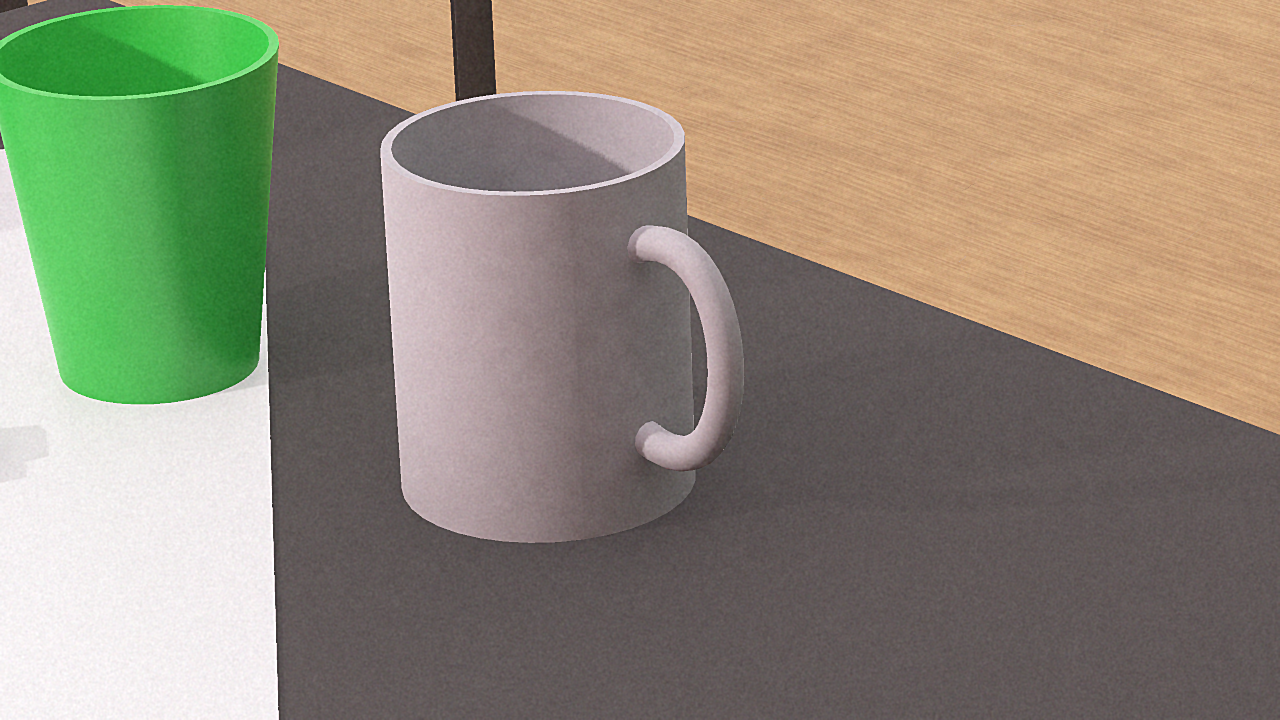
**Question:** From the camera's point of view, is point column 12, row 210 more than 3.1 feet away? Yes or no?
**Answer:** Yes

**Question:** The cup @ column 145, row 192 or point column 0, row 155, which one's closer? Tell me briefly.
**Answer:** The cup @ column 145, row 192 is the nearer one.

**Question:** Say the depth of point column 118, row 298. Tell me briefly.
**Answer:** I'd estimate 4.0 feet.

**Question:** does the camera sit more than 2 feet from the mug @ column 550, row 316
Yes or no?
**Answer:** Yes

**Question:** What distance is point column 379, row 273 from the camera at? Tell me briefly.
**Answer:** The depth is 4.4 feet.

**Question:** Point column 486, row 245 and point column 1213, row 311: which of them is farther from the lens? Tell me briefly.
**Answer:** That's point column 1213, row 311.

